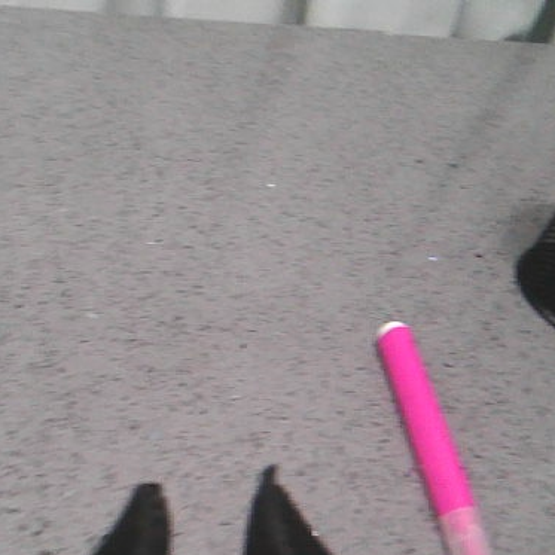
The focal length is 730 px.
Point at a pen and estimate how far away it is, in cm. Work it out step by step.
Pixel: (427, 430)
Endpoints: (421, 472), (458, 459)
Size in the image = sqrt((458 - 421)^2 + (472 - 459)^2) = 39 px
Real size: about 1.5 cm
Distance = focal length * real size / size in the image = 730 * 1.5 / 39 = 28.1 cm
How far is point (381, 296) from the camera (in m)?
0.372
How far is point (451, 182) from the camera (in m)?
0.454
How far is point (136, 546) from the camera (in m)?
0.090
